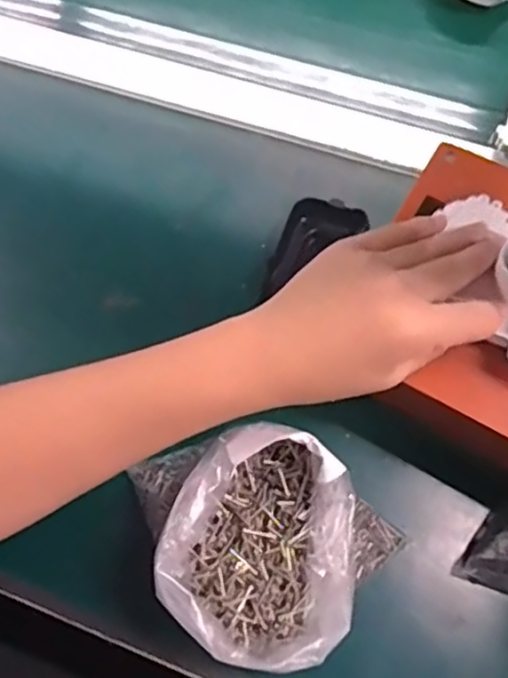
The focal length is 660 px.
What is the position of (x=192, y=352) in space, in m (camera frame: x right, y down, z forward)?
(-0.031, 0.006, 0.325)

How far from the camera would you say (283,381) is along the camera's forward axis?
0.315 meters

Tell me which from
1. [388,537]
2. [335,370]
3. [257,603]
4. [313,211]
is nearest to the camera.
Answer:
[335,370]

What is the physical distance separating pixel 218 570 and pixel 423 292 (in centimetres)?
17.3

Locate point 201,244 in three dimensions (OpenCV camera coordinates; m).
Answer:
(-0.038, -0.068, 0.473)

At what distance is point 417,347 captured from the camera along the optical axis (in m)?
0.305

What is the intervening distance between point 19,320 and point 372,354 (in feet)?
0.838

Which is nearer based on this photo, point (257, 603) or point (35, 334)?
point (257, 603)

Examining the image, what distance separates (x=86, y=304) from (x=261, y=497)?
186 millimetres

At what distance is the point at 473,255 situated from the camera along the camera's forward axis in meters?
0.343

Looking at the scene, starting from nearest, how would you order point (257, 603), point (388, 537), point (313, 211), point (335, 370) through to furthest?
point (335, 370)
point (257, 603)
point (388, 537)
point (313, 211)

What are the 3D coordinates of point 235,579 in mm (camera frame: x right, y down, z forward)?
(-10, 123, 345)

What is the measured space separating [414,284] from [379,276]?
0.019 metres

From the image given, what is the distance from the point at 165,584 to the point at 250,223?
25.9cm

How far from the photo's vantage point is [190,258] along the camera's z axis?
1.549 feet

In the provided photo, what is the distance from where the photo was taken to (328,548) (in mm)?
338

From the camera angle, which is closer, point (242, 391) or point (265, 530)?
point (242, 391)

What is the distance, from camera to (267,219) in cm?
48.5

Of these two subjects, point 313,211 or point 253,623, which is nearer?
point 253,623

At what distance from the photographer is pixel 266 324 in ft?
1.045

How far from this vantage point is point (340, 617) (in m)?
0.333

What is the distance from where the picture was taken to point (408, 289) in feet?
1.005

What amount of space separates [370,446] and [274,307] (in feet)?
0.436
